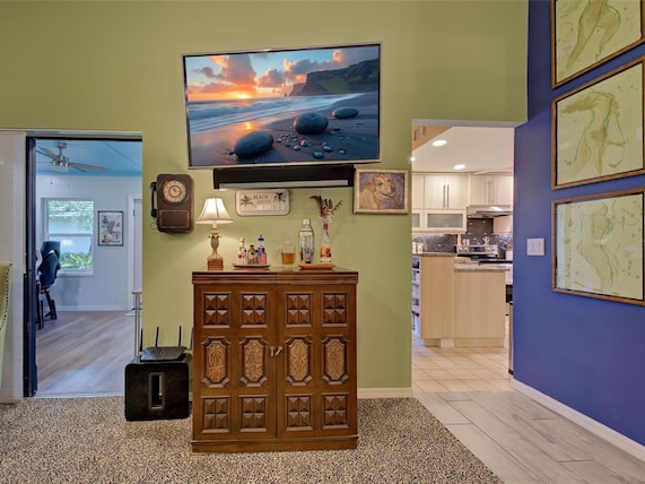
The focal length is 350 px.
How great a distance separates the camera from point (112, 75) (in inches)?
103

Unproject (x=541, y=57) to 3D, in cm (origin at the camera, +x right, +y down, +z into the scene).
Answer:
(166, -140, 264)

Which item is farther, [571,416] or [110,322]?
[110,322]

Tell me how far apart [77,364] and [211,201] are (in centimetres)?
231

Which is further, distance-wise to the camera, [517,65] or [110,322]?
[110,322]

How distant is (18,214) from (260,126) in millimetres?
1942

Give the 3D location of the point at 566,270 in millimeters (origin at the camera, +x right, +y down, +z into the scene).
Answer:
(1700, 200, 2429)

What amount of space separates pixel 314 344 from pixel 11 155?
264 centimetres

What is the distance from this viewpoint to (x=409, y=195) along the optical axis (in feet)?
8.84

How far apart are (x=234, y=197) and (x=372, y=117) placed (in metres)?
1.18

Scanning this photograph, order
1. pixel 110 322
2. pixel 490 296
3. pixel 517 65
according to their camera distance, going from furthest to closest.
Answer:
pixel 110 322 → pixel 490 296 → pixel 517 65

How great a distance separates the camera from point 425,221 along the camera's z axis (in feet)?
18.6

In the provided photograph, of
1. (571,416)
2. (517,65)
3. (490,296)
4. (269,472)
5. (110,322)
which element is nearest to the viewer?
(269,472)

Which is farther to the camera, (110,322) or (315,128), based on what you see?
(110,322)

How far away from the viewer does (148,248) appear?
2642mm

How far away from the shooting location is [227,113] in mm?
2405

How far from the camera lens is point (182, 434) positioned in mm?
2131

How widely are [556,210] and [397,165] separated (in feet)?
3.87

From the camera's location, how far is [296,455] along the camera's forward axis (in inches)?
75.7

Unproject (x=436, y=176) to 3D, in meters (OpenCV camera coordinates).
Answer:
(1.86, -1.06, 5.68)

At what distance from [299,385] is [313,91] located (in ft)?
6.07

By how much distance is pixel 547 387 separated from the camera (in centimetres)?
257

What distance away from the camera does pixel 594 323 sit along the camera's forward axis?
2.23m
